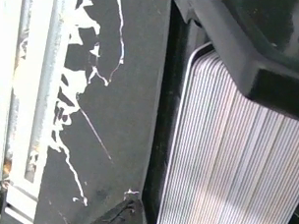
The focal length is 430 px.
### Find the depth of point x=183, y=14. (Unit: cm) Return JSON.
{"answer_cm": 11.6}

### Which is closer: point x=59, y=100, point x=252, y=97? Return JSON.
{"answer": "point x=252, y=97"}

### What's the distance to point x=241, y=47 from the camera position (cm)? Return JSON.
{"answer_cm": 8.2}

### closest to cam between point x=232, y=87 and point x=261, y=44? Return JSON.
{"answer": "point x=261, y=44"}

